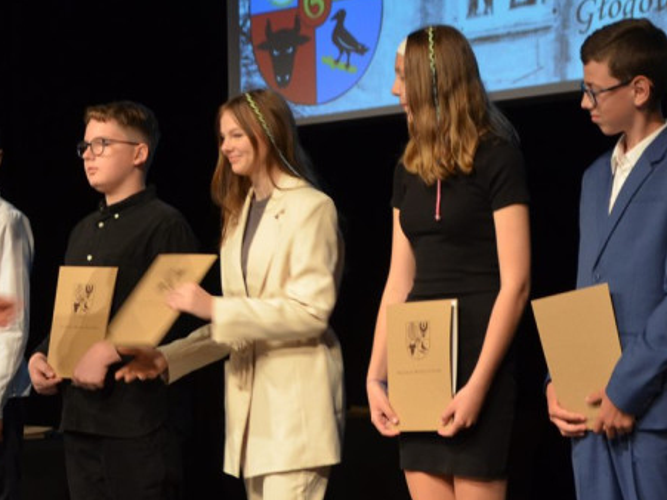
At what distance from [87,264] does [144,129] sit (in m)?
0.35

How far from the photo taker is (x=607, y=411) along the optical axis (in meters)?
2.88

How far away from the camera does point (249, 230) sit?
3510mm

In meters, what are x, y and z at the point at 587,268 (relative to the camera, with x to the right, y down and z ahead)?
(0.49, 0.04, 3.03)

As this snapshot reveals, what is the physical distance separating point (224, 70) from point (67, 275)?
391cm

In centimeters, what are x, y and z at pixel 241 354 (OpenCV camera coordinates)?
(-20, 23, 345)

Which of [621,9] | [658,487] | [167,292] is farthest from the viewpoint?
[621,9]

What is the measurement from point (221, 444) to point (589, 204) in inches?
159

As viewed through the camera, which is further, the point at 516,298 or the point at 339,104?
the point at 339,104

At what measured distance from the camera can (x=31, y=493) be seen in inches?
178

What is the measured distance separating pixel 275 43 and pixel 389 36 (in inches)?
23.1

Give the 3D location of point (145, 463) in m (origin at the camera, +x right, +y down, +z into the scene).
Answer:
(-0.44, 0.50, 3.63)

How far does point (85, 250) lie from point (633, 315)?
57.3 inches

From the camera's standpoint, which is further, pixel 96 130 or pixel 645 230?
pixel 96 130

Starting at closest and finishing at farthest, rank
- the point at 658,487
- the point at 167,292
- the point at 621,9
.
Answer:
the point at 658,487 → the point at 167,292 → the point at 621,9

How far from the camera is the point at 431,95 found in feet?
10.5

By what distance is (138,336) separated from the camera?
351cm

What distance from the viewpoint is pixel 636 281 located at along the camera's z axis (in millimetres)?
2910

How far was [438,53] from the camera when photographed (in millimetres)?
3182

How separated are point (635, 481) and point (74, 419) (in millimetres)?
1429

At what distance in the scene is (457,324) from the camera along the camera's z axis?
3.18 m

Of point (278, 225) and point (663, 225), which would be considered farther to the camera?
point (278, 225)

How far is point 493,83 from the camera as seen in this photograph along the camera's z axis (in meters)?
5.50
